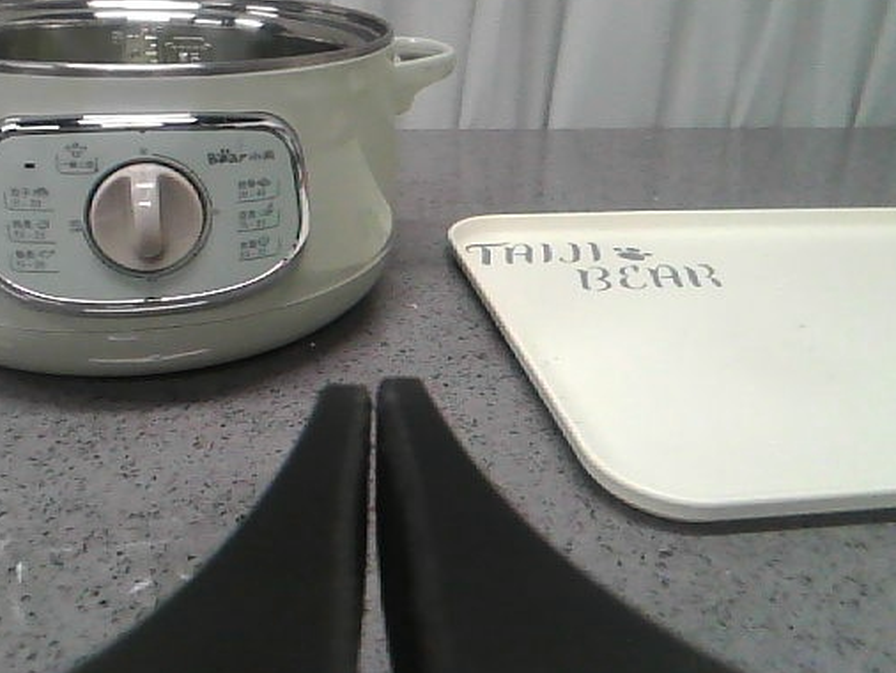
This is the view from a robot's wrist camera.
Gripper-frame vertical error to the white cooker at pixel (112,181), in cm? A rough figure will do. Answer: down 3
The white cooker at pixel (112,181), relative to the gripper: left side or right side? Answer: left
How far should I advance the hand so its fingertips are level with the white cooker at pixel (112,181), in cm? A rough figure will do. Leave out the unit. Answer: 19
